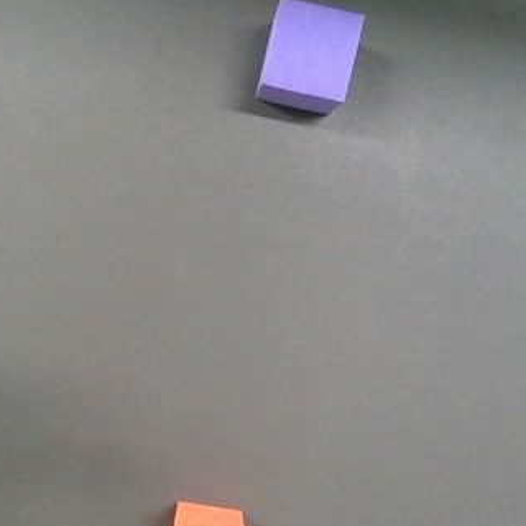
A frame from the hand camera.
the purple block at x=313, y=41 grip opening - 6.1 cm
